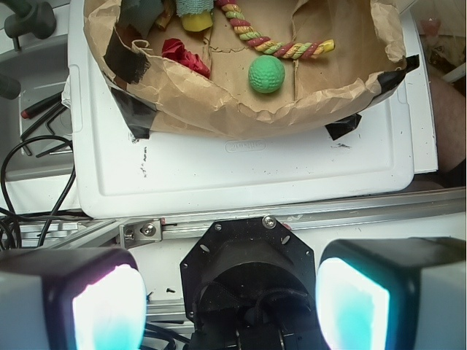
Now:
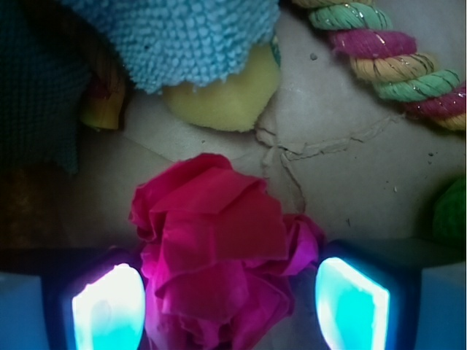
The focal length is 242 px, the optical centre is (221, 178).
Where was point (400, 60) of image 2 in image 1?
[244, 27]
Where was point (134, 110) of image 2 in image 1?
[169, 26]
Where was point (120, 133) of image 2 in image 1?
[163, 32]
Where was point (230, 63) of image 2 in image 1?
[199, 12]
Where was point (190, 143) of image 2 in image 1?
[183, 40]
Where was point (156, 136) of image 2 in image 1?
[173, 36]
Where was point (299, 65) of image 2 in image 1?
[221, 26]
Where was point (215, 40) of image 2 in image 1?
[197, 6]
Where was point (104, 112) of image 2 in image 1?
[162, 21]
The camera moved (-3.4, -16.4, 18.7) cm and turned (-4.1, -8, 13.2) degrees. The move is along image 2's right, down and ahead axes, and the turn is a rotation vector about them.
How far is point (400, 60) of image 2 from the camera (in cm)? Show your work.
In image 1: (244, 27)
Lens distortion: too large to triangulate
Depth by eye ~ 6.7 cm
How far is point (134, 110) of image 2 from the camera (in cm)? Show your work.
In image 1: (169, 26)
Lens distortion: too large to triangulate
Depth by eye ~ 9.2 cm
